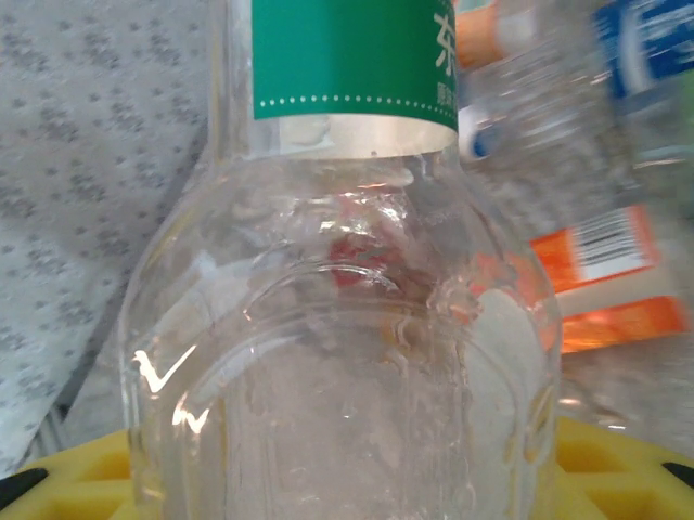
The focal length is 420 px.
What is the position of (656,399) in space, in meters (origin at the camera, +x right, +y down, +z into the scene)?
(0.145, 0.065, 0.197)

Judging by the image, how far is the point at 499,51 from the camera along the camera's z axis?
0.289 metres

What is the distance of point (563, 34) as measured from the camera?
0.238 m

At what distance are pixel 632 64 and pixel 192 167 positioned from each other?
591 millimetres

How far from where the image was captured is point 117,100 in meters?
0.596

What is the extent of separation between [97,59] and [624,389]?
0.687m

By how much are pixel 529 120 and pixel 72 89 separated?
0.586 m

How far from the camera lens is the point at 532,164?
0.283 meters

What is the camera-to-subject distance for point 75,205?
0.589m

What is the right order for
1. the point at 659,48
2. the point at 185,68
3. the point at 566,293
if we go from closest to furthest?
1. the point at 566,293
2. the point at 659,48
3. the point at 185,68

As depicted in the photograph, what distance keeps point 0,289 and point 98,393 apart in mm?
189

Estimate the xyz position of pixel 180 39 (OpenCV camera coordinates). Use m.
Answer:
(-0.254, -0.335, 0.635)

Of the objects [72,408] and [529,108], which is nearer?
[529,108]

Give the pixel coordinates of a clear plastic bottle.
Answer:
(336, 358)

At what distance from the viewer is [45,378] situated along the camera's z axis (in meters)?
0.611

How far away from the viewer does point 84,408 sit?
559mm

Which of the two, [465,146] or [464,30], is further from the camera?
[464,30]

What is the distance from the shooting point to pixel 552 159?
0.901ft
